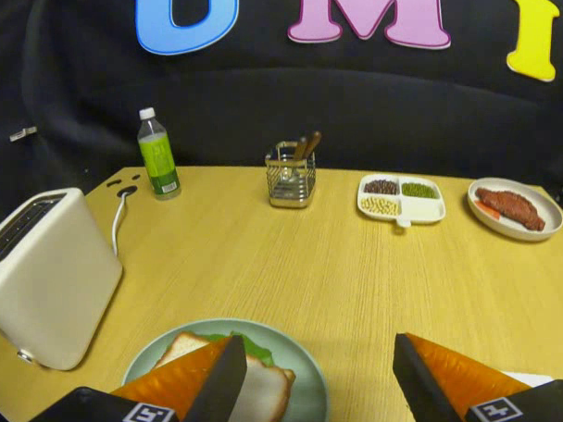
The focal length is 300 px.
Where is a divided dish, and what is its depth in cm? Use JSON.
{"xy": [400, 199], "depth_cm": 52.0}
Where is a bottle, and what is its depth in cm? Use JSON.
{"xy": [156, 155], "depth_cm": 53.3}
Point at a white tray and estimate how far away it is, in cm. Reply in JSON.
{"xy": [536, 379], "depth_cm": 22.0}
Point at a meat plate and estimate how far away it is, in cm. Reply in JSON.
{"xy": [514, 208], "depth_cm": 47.5}
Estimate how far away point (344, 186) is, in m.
0.601
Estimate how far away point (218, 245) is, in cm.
44.5
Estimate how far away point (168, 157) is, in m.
0.555
